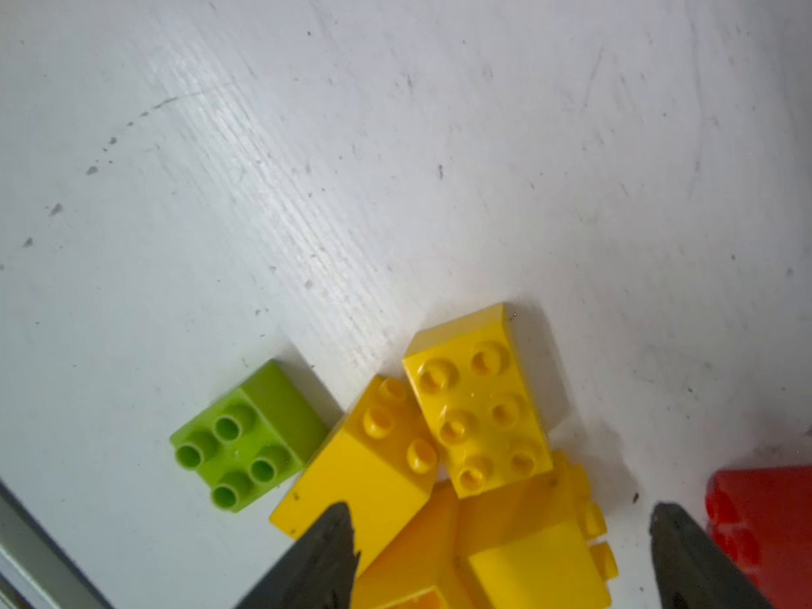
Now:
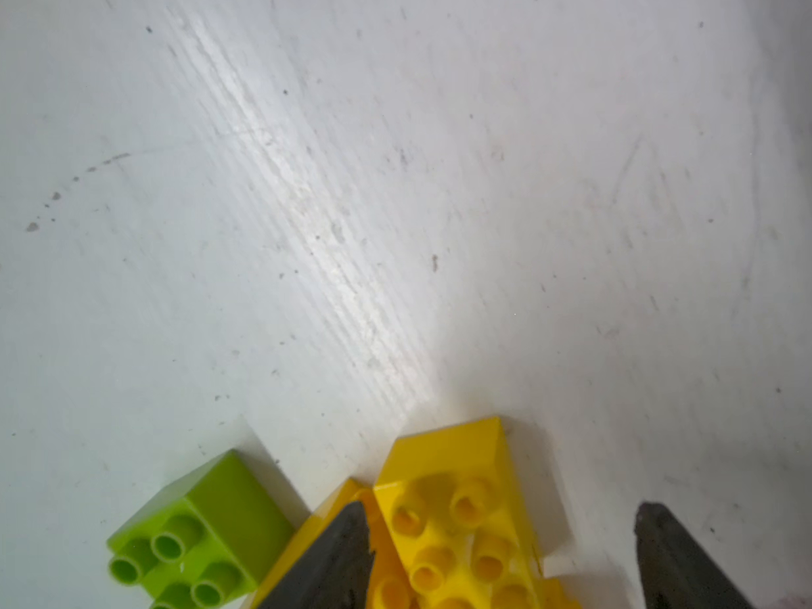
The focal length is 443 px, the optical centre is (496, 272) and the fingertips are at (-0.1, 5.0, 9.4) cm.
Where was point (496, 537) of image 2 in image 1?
[508, 393]
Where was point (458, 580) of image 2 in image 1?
[478, 438]
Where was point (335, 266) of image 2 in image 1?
[356, 182]
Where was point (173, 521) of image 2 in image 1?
[230, 408]
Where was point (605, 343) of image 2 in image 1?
[587, 230]
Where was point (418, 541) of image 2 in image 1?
[442, 400]
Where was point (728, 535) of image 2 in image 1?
[704, 392]
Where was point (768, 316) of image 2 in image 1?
[718, 193]
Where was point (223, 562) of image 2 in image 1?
[274, 445]
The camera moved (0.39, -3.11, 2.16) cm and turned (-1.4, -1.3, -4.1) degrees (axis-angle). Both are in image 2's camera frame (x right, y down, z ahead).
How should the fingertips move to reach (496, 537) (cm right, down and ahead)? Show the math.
Match in image 1: (508, 393)
Lens distortion: small
With the camera's turn undone = (508, 393) rotated by (1.4, 1.3, 4.1) degrees = (510, 382)
Shift in y = 382 - 537 = -155 px
Pixels from centre = 382 - 272 = 110 px
Depth = (focal length * move down - pixels from centre * move ahead) / shift = (443 * (-3.11) - 110 * 2.16) / (-155) = (-1377.73 - 237.6) / (-155) = -1615.33 / (-155) = 10.4 cm
Right of the camera: about 0.0 cm
Down from the camera: about 5.8 cm
Offset = (right, down, depth) - fingertips = (0.0, 5.8, 10.4) - (-0.1, 5.0, 9.4) = (0.1, 0.8, 1.0) cm
Between the fingers? maybe
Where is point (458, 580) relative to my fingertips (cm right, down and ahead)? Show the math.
Match in image 1: (478, 438)
Lens distortion: small
With the camera's turn undone = (478, 438) rotated by (1.4, 1.3, 4.1) degrees = (477, 424)
Shift in y = 424 - 580 = -156 px
Pixels from centre = 424 - 272 = 152 px
Depth = (focal length * move down - pixels from centre * move ahead) / shift = (443 * (-3.11) - 152 * 2.16) / (-156) = (-1377.73 - 328.32) / (-156) = -1706.05 / (-156) = 10.9 cm
Right of the camera: about -0.9 cm
Down from the camera: about 7.1 cm
Offset = (right, down, depth) - fingertips = (-0.9, 7.1, 10.9) - (-0.1, 5.0, 9.4) = (-0.8, 2.1, 1.5) cm
Between the fingers? no
